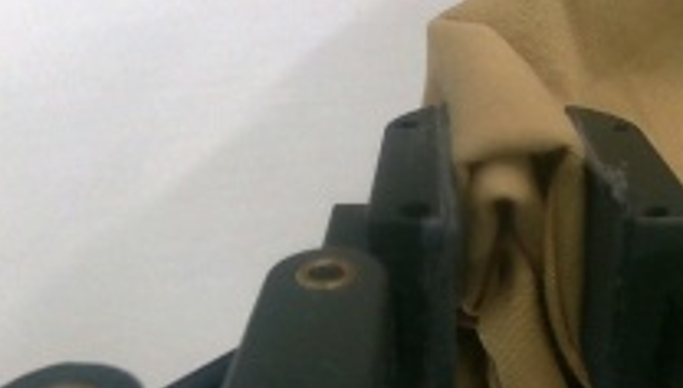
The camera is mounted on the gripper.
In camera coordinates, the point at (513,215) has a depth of 97 mm.
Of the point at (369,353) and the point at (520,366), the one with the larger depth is the point at (520,366).
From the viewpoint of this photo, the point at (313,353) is 67 mm away.
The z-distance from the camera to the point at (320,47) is 228 mm.
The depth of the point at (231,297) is 184 mm.
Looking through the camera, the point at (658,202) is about 80 mm away.
